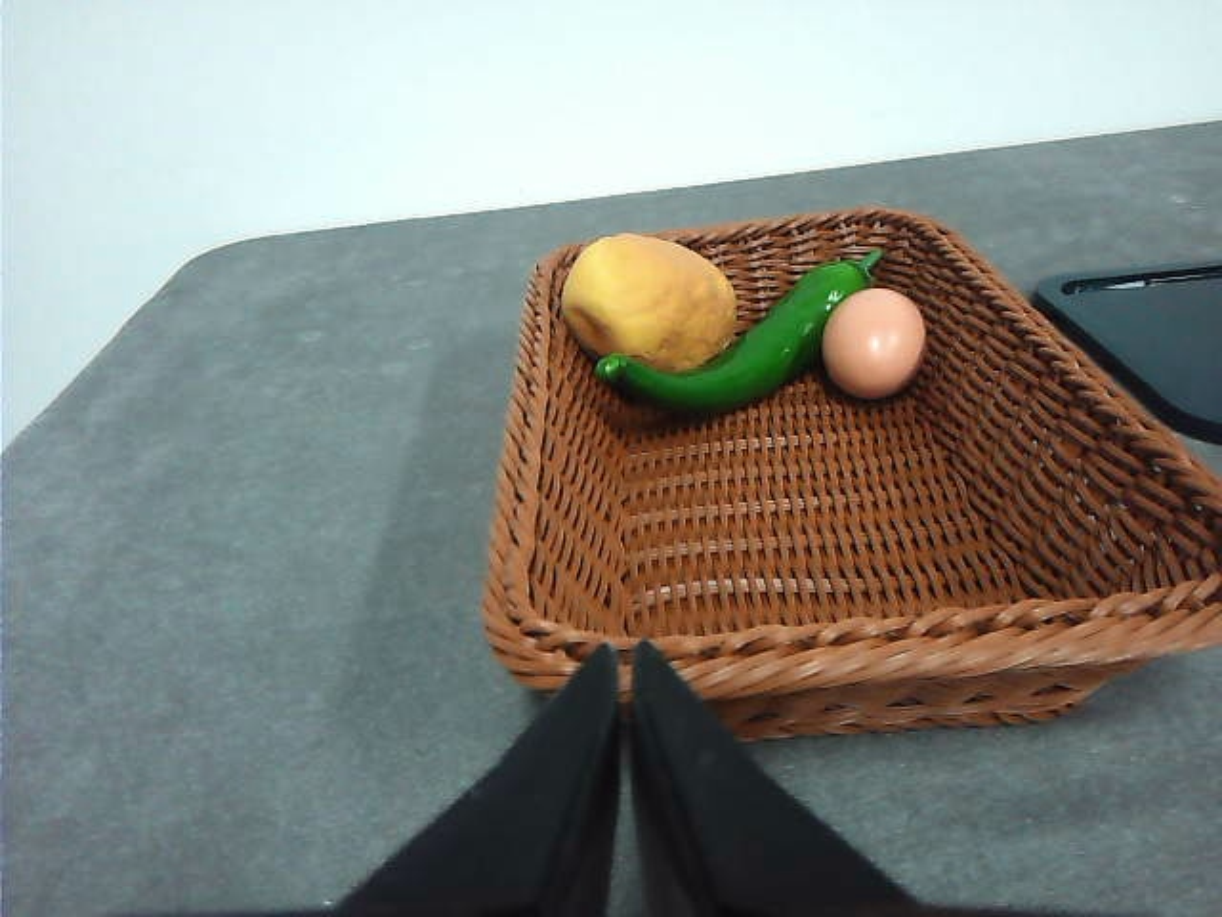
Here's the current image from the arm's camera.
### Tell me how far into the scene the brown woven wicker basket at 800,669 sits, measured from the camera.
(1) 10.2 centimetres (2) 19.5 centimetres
2

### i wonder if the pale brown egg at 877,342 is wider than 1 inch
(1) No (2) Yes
2

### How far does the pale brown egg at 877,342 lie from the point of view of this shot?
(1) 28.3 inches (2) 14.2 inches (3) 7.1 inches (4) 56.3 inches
2

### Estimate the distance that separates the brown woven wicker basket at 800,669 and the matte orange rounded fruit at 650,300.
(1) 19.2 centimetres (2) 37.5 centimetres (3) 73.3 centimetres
1

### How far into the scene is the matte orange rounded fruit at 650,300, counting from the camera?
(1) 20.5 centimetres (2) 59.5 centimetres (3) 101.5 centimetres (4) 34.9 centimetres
4

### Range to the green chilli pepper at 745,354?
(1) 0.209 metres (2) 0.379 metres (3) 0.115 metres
2

